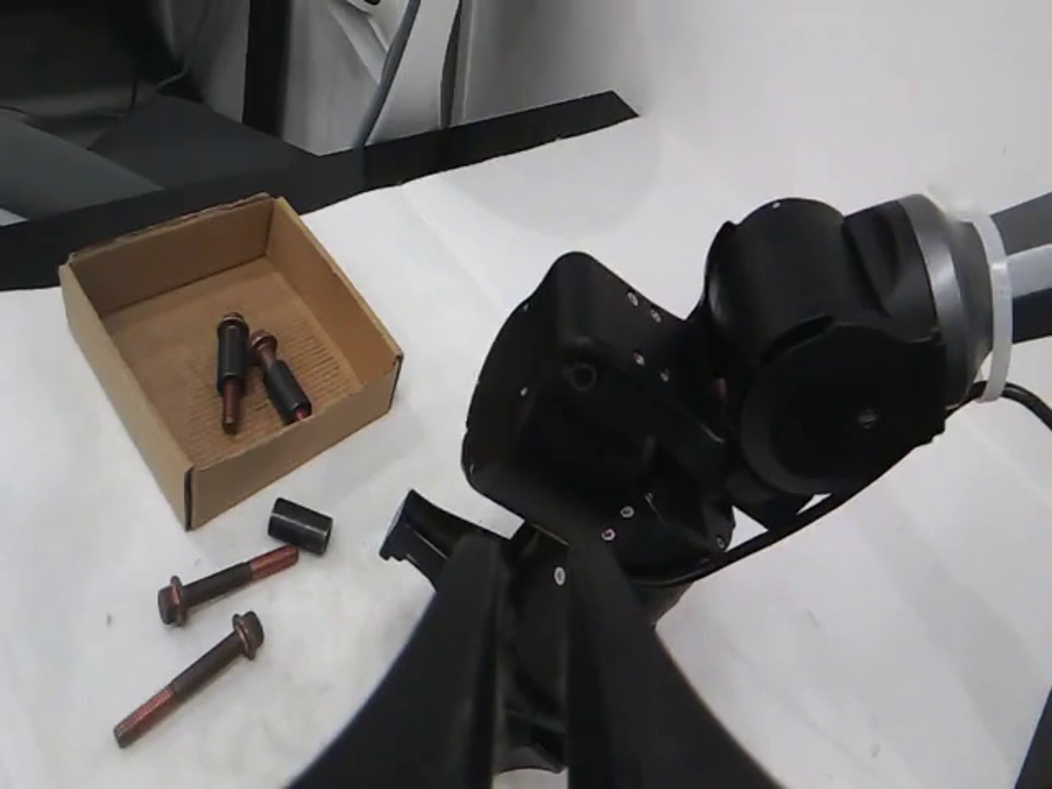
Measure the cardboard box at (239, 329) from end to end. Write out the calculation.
Real span: about 14.8 cm
Opposite edges: (111, 405), (341, 270)
Apparent span = sqrt((341 - 111)^2 + (405 - 270)^2) = 267 px
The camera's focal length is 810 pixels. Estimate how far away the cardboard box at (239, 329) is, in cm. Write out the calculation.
Distance from the camera = focal length * real span / apparent span = 810 * 14.8 / 267 = 44.9 cm
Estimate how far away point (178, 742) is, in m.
0.337
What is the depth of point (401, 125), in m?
0.699
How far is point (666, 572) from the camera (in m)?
0.286
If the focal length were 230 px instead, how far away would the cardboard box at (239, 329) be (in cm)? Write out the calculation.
Distance from the camera = focal length * real span / apparent span = 230 * 14.8 / 267 = 12.7 cm
